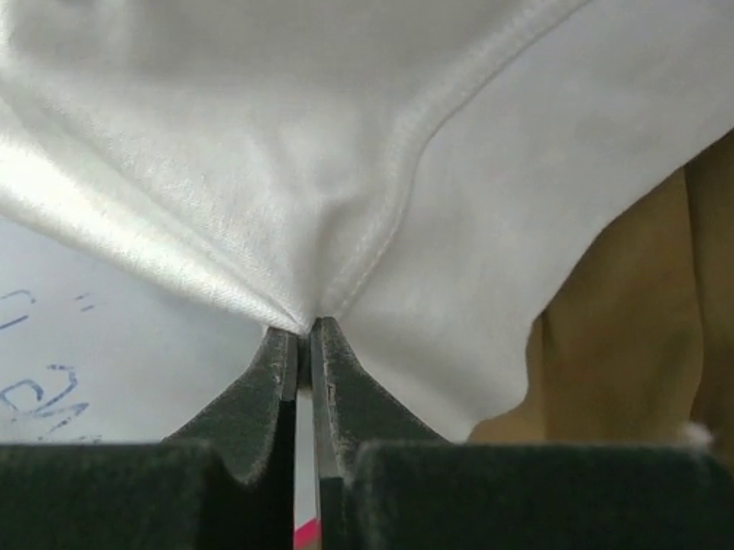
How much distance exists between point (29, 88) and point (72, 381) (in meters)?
0.23

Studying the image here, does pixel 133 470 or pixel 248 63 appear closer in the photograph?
pixel 133 470

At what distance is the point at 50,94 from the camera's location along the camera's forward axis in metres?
0.14

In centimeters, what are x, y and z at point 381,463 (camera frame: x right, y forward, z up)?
(0.1, 3.5, -1.0)

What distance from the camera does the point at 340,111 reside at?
0.16 m

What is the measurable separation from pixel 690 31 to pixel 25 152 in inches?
7.41

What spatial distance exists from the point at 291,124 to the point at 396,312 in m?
0.05

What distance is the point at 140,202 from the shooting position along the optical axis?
140mm

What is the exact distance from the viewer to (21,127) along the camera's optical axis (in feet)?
0.46

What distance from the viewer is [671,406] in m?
0.28

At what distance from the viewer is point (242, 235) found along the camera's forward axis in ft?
0.46

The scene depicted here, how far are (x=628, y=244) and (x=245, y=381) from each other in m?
0.20

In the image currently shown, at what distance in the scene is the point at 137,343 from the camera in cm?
34.8

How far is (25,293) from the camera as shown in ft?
1.25

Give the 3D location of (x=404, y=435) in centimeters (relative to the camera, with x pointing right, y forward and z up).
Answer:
(0.5, 8.1, -2.0)

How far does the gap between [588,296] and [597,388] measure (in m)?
0.04

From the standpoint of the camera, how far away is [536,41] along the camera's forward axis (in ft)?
0.59

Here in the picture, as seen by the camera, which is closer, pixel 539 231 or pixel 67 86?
pixel 67 86

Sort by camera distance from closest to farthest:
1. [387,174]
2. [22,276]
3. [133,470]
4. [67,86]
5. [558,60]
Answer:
[133,470], [67,86], [387,174], [558,60], [22,276]

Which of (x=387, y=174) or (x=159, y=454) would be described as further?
(x=387, y=174)

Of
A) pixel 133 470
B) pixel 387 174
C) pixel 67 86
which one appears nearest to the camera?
pixel 133 470

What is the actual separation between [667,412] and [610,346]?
0.125 feet

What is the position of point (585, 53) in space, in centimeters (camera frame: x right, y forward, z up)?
(6.2, 18.6, 6.4)
